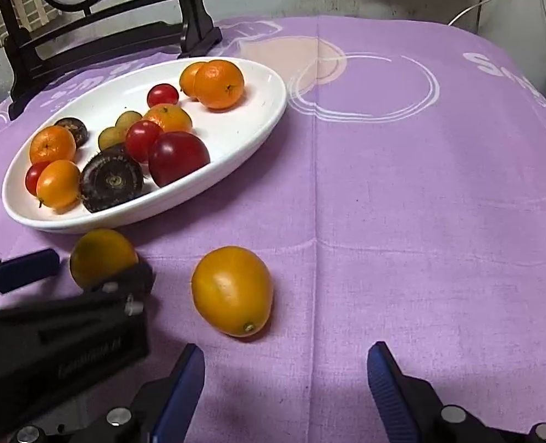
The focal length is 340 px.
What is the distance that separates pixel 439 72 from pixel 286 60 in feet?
0.552

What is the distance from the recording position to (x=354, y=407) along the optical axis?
12.3cm

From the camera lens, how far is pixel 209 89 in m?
0.275

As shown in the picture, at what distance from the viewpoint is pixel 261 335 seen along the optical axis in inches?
6.02

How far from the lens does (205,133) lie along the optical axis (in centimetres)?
27.1

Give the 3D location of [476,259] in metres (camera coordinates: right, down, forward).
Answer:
(0.111, 0.018, 0.160)

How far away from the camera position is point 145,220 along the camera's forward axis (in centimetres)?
21.4

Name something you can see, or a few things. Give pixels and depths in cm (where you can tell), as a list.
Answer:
- bright orange fruit (232, 290): 13.8 cm
- white oval plate (258, 125)
- dull yellow-orange fruit (103, 256): 16.0 cm
- dark wooden stand (197, 23): 40.1 cm

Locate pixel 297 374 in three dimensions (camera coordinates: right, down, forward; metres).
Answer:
(0.010, 0.067, 0.137)

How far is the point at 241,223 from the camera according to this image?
0.204m

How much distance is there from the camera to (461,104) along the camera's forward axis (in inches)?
10.45

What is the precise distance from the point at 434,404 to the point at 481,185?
17.5cm

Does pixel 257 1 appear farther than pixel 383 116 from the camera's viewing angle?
Yes

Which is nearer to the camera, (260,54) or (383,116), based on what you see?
(383,116)

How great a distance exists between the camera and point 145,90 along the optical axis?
1.117ft

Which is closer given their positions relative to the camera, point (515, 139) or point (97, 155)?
point (97, 155)

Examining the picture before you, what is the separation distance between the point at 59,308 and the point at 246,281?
0.249 ft

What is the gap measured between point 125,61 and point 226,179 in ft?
1.240
